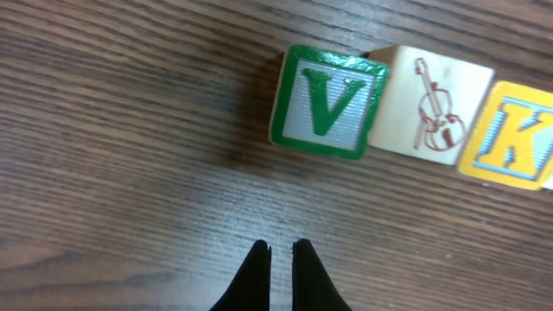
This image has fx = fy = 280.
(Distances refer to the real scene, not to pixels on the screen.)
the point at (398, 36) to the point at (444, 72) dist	0.03 meters
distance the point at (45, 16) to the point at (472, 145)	0.15 meters
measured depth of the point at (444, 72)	0.08 meters
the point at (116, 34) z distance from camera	0.10 meters
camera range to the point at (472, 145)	0.09 meters
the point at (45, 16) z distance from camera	0.10 meters
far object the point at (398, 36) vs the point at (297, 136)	the point at (398, 36)
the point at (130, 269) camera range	0.13 meters
